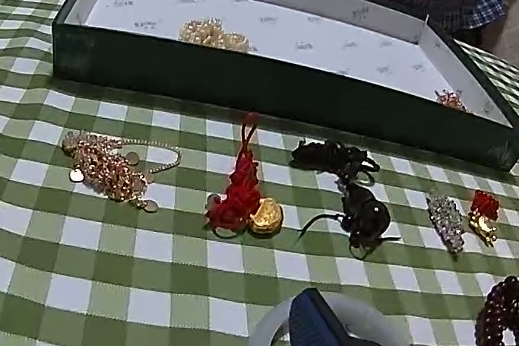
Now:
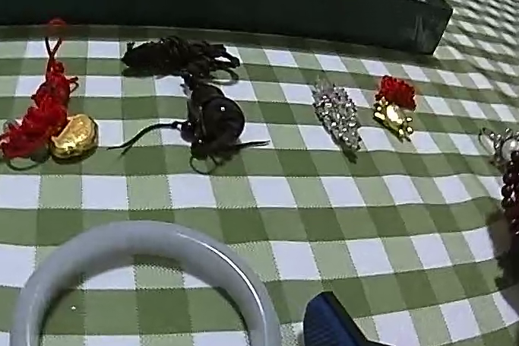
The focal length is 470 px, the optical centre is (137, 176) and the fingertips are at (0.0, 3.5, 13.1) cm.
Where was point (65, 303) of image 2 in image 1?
out of view
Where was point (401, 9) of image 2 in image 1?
[494, 133]
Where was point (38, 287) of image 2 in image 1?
[265, 338]
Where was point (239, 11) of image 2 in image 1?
[374, 121]
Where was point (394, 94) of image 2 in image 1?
[485, 207]
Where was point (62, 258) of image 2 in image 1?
[277, 317]
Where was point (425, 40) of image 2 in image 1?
[506, 160]
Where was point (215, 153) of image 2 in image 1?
[367, 243]
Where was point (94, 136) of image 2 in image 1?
[281, 218]
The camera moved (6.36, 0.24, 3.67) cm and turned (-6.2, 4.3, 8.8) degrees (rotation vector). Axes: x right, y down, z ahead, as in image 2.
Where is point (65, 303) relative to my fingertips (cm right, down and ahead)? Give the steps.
Match in image 1: out of view, so can't triangulate
Depth ≈ 12.4 cm
Right of the camera ≈ -2.0 cm
Down from the camera ≈ 3.5 cm
From the fingertips = (right, down, depth) - fingertips = (-2.0, 3.5, 12.4) - (0.0, 3.5, 13.1) = (-2.0, 0.0, -0.7) cm
Between the fingers? yes
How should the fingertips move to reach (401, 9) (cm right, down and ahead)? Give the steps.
Match in image 1: (494, 133)
Lens distortion: too large to triangulate
Depth ≈ 21.7 cm
Right of the camera ≈ 14.5 cm
Down from the camera ≈ -9.2 cm
From the fingertips = (right, down, depth) - fingertips = (14.5, -9.2, 21.7) - (0.0, 3.5, 13.1) = (14.5, -12.7, 8.6) cm
Between the fingers? no
